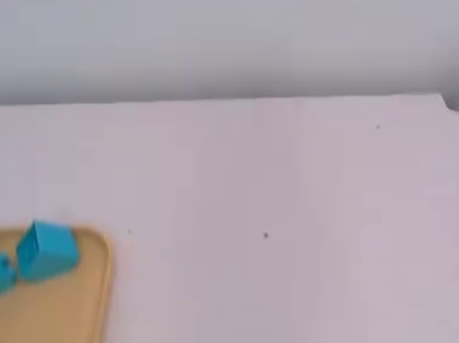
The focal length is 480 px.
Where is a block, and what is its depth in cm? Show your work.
Position in the image: (47, 251)
Endpoints: (17, 253), (77, 245)
Span in pixels = √((77 − 17)² + (253 − 245)²) = 61 px
True span ≈ 4.3 cm
Distance from the camera = focal length × true span / span in pixels = 480 × 4.3 / 61 = 33.8 cm
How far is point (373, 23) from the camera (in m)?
0.47
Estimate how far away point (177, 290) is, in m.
0.35
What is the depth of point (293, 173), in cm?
43.2
